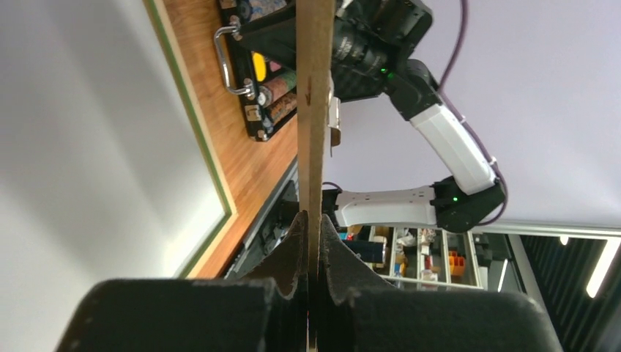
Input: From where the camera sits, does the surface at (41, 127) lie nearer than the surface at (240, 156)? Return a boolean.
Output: True
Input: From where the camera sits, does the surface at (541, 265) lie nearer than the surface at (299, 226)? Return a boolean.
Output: False
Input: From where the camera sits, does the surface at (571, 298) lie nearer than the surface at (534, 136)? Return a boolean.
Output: False
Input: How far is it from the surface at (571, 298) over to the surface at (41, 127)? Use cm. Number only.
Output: 462
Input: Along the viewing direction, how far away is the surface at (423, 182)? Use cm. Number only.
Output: 95
